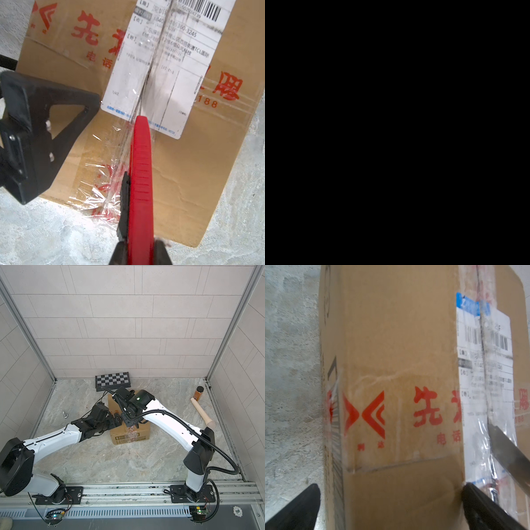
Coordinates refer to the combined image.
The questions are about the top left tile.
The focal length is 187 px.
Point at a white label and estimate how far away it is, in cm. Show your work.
Pixel: (184, 61)
Endpoints: (127, 28), (211, 60)
Size in the image = √((211 − 127)² + (60 − 28)²) = 90 px
True size ≈ 7.6 cm
Depth = focal length × true size ÷ size in the image = 187 × 7.6 ÷ 90 = 15.8 cm
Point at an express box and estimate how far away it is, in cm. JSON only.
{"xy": [193, 185], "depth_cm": 17.4}
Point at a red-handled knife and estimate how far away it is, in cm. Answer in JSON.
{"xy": [140, 168], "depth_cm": 10.8}
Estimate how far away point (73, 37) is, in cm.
15.4
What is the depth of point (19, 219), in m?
0.290
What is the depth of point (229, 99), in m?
0.169
